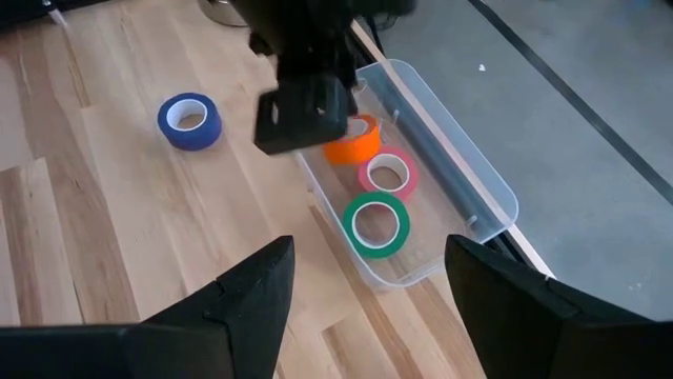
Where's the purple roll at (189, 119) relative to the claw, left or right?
left
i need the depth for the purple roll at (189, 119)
383 millimetres
